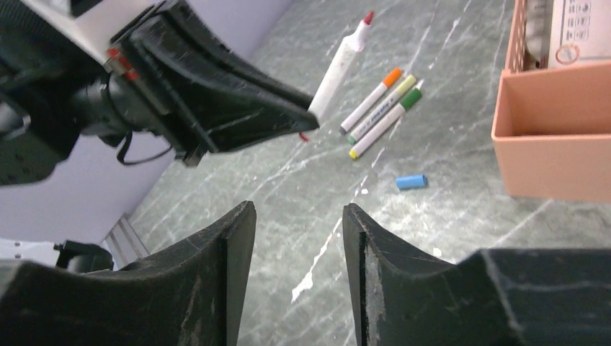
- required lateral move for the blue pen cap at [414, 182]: right
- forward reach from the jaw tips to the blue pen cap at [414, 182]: 5.0 inches
